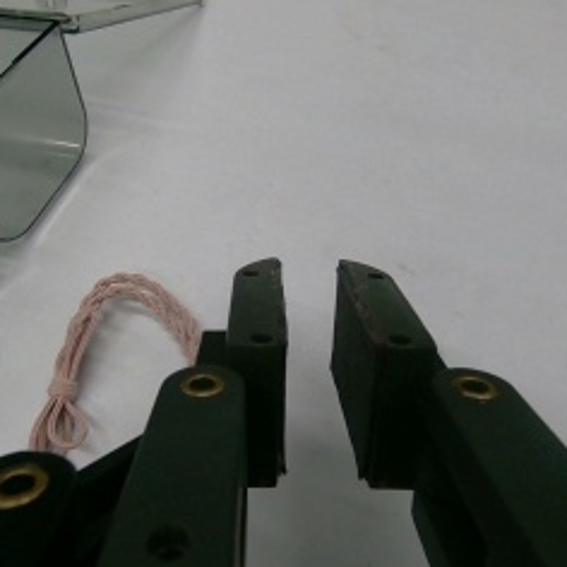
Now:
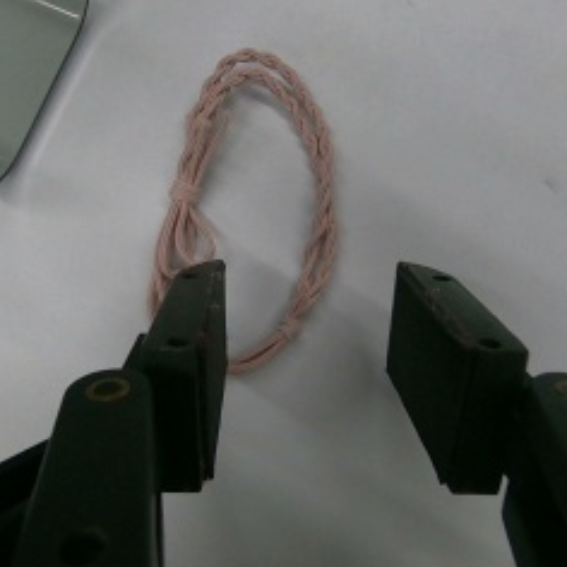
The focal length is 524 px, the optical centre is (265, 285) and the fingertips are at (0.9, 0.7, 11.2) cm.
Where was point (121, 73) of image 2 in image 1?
[14, 318]
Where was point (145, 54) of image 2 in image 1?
[36, 302]
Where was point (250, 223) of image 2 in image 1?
[127, 410]
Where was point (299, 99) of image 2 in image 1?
[166, 304]
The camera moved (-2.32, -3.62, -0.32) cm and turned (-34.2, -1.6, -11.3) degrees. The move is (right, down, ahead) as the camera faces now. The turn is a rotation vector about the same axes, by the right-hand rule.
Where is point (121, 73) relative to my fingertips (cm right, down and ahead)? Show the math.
Match in image 1: (14, 318)
Lens distortion: small
With the camera's turn undone = (14, 318) rotated by (34.2, 1.6, 11.3) degrees = (19, -84)
Disparity in y = -84 - 73 = -157 px
Pixels from centre = -84 - 285 = -369 px
Depth = (focal length × move down - pixels from centre × move ahead) / disparity = (524 × (-3.62) - (-369) × (-0.32)) / (-157) = (-1896.88 - 118.08) / (-157) = -2014.96 / (-157) = 12.8 cm
Right of the camera = (x - centre x) × depth / focal length = (121 - 265) × 12.8 / 524 = -3.5 cm
Down from the camera = (y - centre y) × depth / focal length = (73 - 285) × 12.8 / 524 = -5.2 cm
Offset = (right, down, depth) - fingertips = (-3.5, -5.2, 12.8) - (0.9, 0.7, 11.2) = (-4.4, -5.9, 1.6) cm
Between the fingers? no
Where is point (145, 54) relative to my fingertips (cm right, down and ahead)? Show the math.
Match in image 1: (36, 302)
Lens distortion: small
With the camera's turn undone = (36, 302) rotated by (34.2, 1.6, 11.3) degrees = (44, -101)
Disparity in y = -101 - 54 = -155 px
Pixels from centre = -101 - 285 = -386 px
Depth = (focal length × move down - pixels from centre × move ahead) / disparity = (524 × (-3.62) - (-386) × (-0.32)) / (-155) = (-1896.88 - 123.52) / (-155) = -2020.4 / (-155) = 13.0 cm
Right of the camera = (x - centre x) × depth / focal length = (145 - 265) × 13.0 / 524 = -3.0 cm
Down from the camera = (y - centre y) × depth / focal length = (54 - 285) × 13.0 / 524 = -5.7 cm
Offset = (right, down, depth) - fingertips = (-3.0, -5.7, 13.0) - (0.9, 0.7, 11.2) = (-3.9, -6.4, 1.8) cm
Between the fingers? no
